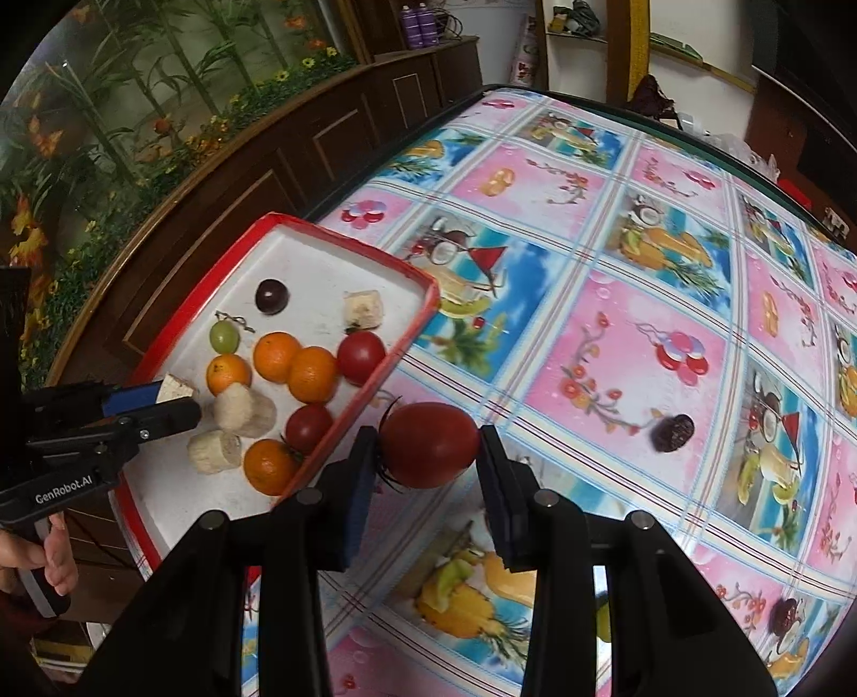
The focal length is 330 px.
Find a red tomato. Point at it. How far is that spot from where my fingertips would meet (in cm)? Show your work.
Where the fingertips would meet: pixel (427, 444), depth: about 12.9 cm
Red tomato: pixel (431, 452), depth: about 10.1 cm
Ahead = object depth - fingertip depth = 10.1 - 12.9 = -2.8 cm
Right of the fingertips: about 0.1 cm
Down from the fingertips: about -0.5 cm
Distance = sqrt(ahead^2 + right^2 + down^2) = sqrt((-2.8)^2 + 0.1^2 + (-0.5)^2) = 2.8 cm
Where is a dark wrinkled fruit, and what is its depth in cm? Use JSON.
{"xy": [671, 431], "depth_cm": 14.3}
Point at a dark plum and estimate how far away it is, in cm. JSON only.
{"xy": [271, 296], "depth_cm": 22.9}
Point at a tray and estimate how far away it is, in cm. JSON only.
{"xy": [366, 391], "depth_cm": 18.2}
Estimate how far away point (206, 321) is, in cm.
26.0
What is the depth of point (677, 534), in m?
0.125
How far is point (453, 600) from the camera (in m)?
0.139
